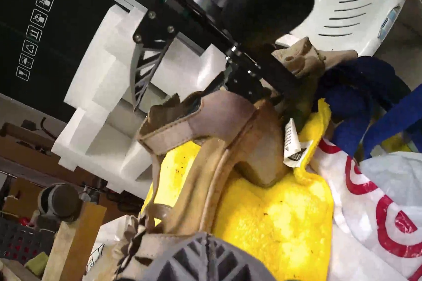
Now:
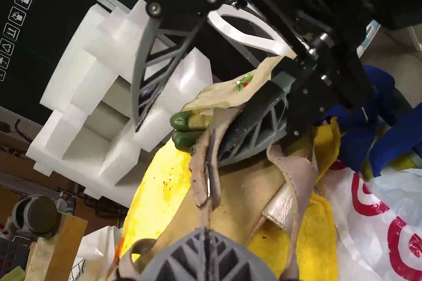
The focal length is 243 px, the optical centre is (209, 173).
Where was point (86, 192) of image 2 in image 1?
[108, 186]
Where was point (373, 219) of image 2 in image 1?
[363, 198]
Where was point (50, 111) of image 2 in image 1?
[73, 109]
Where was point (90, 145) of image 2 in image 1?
[112, 141]
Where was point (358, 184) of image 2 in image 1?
[350, 165]
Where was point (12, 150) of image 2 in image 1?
[38, 147]
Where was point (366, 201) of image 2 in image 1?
[357, 181]
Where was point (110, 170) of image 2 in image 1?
[131, 165]
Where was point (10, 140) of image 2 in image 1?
[35, 137]
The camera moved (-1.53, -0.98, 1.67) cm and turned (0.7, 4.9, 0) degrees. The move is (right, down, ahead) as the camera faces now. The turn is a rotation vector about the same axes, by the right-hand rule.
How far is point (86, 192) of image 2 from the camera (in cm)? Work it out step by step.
Same point in image 1: (108, 186)
Lens distortion: small
With the camera's turn undone = (108, 186) rotated by (-0.7, -4.9, 0) degrees = (83, 190)
Shift in x = 83 - 86 = -3 px, too small to triangulate
Depth by eye: about 116.5 cm
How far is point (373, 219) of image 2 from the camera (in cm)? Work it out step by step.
Same point in image 1: (363, 198)
Lens distortion: too large to triangulate
Depth by eye: about 14.5 cm
